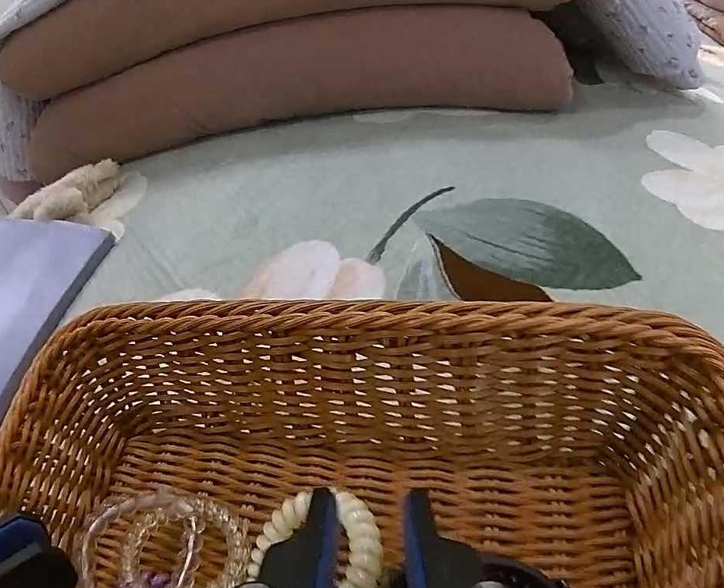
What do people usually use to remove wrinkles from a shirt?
A clothes iron or steamer.
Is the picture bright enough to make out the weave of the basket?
Yes, the weave is clearly visible.
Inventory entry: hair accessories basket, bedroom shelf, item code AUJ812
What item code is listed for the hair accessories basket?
The item code listed is AUJ812.
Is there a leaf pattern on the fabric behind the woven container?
Yes, a green leaf.
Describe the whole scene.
A brown wicker basket sits in front of a pale green floral fabric, with a clear coil and a cream coil inside it. Dark gripper jaws reach in from the bottom edge. Thick brown folded or rolled fabric lies at the back, and a flat lavender-grey object is at the left.
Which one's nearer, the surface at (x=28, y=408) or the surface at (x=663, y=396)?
the surface at (x=663, y=396)
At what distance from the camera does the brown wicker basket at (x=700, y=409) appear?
12.6cm
